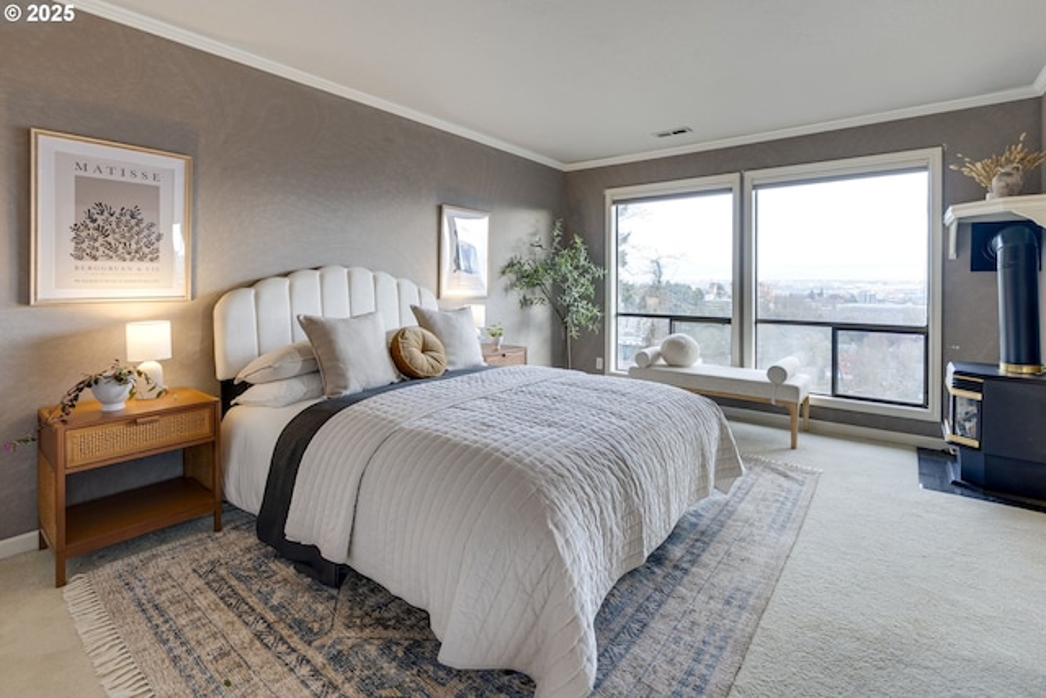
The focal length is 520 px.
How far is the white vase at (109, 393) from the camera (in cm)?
242.4
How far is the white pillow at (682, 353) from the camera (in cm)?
483.6
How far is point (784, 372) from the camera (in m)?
4.170
